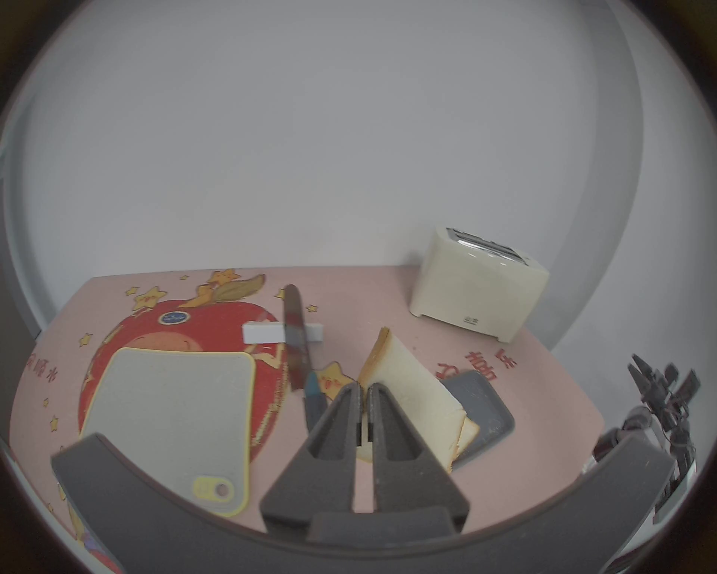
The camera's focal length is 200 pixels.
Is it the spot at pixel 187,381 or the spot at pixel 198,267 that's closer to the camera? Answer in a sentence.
Between the spot at pixel 187,381 and the spot at pixel 198,267, the one that comes first in depth is the spot at pixel 187,381.

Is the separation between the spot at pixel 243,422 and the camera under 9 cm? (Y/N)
N

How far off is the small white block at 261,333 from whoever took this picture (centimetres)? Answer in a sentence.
Measured from the camera, the small white block at 261,333 is 23.5 cm away.

